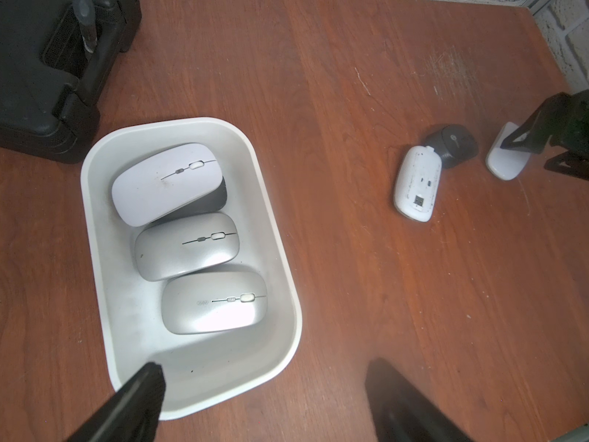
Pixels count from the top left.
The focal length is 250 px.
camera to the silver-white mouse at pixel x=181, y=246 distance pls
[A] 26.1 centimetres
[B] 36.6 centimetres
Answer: [A]
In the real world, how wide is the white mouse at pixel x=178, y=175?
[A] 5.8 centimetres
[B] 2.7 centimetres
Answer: [A]
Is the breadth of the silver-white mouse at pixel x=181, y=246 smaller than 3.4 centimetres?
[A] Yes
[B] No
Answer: [B]
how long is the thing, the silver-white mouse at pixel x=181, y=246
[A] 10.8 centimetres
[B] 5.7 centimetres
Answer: [A]
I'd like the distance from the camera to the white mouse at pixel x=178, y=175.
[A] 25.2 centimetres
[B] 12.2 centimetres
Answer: [A]
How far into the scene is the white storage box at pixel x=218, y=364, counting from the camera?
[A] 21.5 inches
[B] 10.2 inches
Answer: [B]
